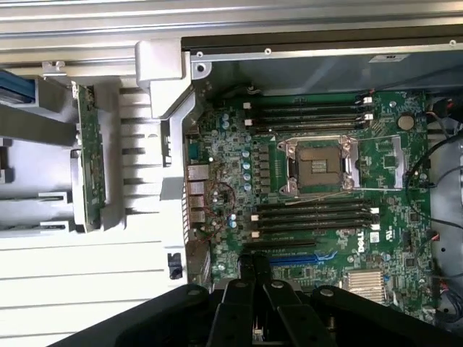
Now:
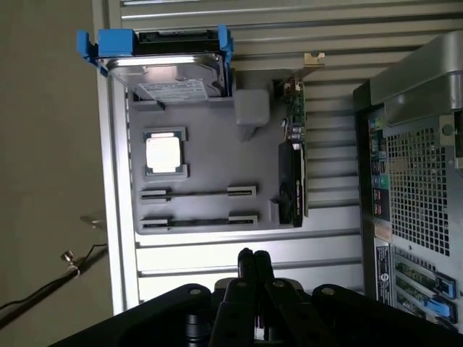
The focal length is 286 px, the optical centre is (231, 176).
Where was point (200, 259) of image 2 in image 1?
[28, 263]
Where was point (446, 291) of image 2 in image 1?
hidden
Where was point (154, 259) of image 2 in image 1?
out of view
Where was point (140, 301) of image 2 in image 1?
out of view
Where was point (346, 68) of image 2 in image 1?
hidden
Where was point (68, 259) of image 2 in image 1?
out of view
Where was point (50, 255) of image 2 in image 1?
out of view
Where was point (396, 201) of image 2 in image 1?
hidden
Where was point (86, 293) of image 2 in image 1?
hidden
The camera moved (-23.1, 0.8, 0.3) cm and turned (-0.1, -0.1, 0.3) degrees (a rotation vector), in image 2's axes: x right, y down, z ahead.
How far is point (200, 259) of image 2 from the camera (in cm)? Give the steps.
In image 1: (28, 263)
Lens distortion: small
Without the rotation = (28, 263) rotated by (0.1, 0.1, -0.3) degrees = (29, 263)
Parallax in x = 29 - 200 = -171 px
Pixels from centre = 29 - 231 = -202 px
Depth = (focal length × move right - pixels from centre × move ahead) / parallax = (286 × (-23.1) - (-202) × 0.3) / (-171) = (-6606.6 - (-60.6)) / (-171) = -6546 / (-171) = 38.3 cm
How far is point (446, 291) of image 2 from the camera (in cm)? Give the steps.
In image 1: hidden, so can't triangulate
Depth by eye ≈ 23.8 cm
